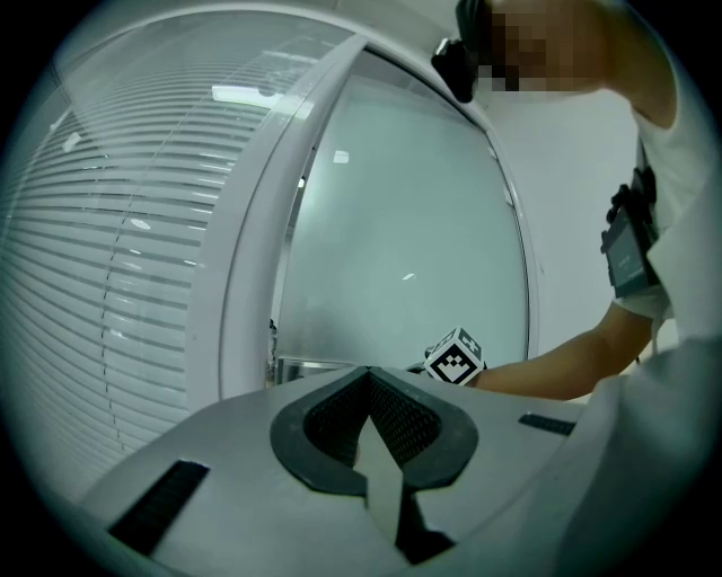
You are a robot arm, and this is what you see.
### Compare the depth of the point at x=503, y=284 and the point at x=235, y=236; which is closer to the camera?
The point at x=235, y=236.

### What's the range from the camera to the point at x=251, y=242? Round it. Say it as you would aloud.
Fourteen centimetres.

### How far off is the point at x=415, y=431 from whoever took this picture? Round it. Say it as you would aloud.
Six centimetres.

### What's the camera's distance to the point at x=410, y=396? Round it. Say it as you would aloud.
Seven centimetres.

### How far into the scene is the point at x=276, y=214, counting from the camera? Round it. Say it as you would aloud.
Sixteen centimetres.

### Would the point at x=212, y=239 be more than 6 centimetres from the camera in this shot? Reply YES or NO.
YES.

